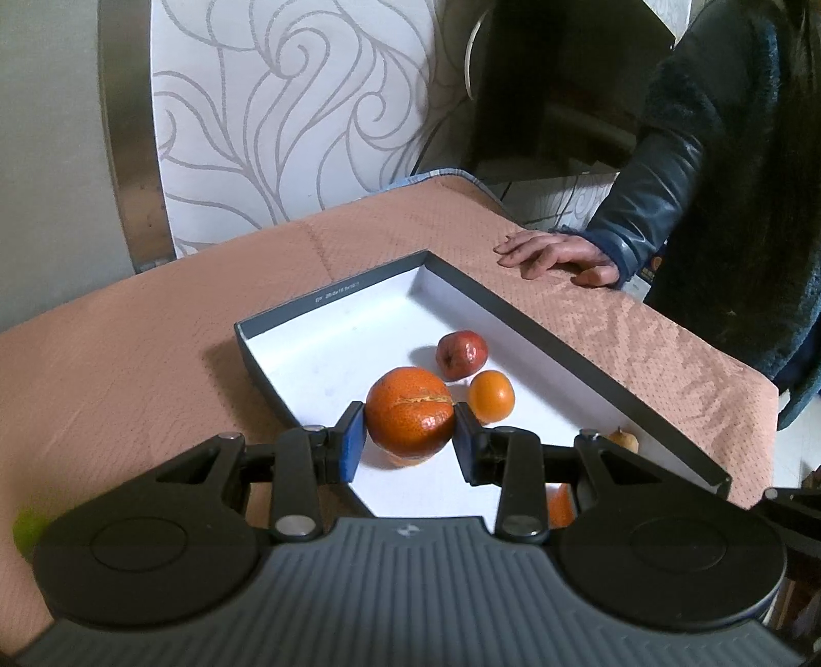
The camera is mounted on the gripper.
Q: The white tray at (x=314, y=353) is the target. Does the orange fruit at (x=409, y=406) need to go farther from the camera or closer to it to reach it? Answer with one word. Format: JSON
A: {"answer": "farther"}
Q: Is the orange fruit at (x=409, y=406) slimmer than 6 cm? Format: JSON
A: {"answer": true}
